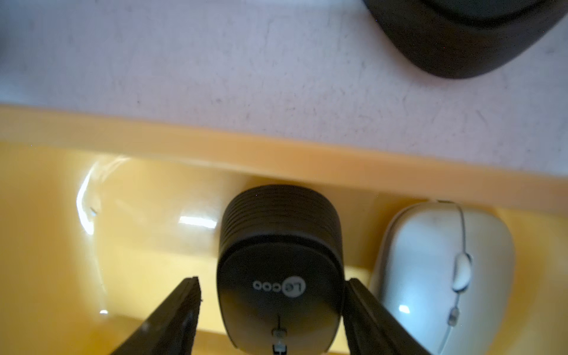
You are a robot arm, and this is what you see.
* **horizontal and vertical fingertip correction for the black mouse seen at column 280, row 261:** Right by 0.1 cm and up by 2.3 cm
